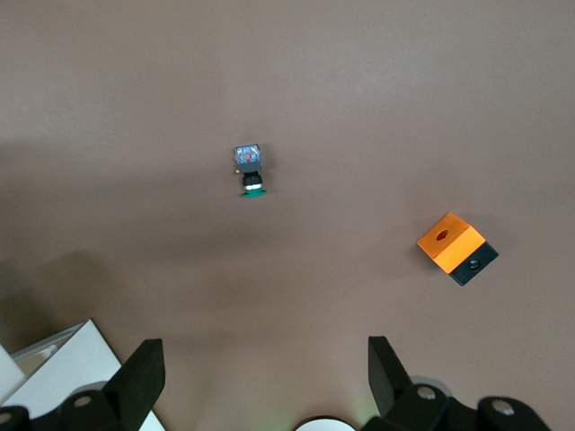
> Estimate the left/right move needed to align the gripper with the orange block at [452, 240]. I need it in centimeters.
right by 24.9 cm
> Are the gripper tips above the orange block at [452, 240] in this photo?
no
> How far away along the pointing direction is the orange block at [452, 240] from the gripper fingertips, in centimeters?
roughly 33.4 cm
